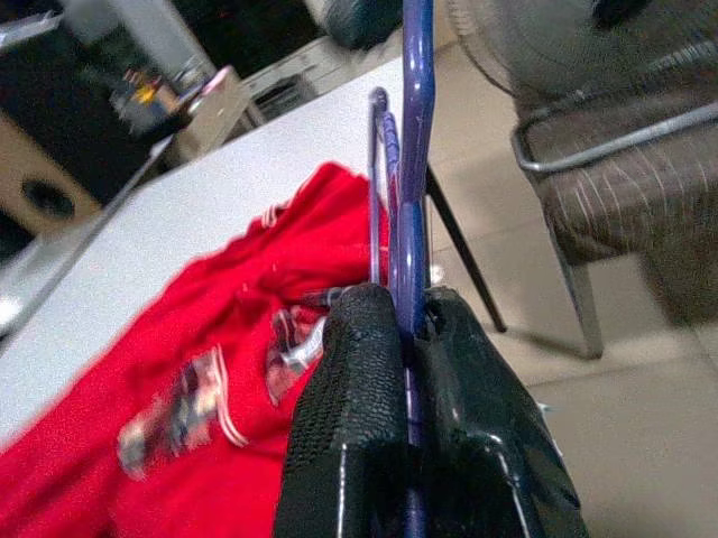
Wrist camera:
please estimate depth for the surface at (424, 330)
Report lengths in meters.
About 0.082 m from the camera.
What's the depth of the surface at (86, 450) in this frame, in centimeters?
37.1 cm, roughly.
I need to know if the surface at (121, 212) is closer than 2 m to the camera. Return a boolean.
true
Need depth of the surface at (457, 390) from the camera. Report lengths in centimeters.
It's 6.1 cm away.
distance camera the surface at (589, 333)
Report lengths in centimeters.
Estimated at 91.0 cm.
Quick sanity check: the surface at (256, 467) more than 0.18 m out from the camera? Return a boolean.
true
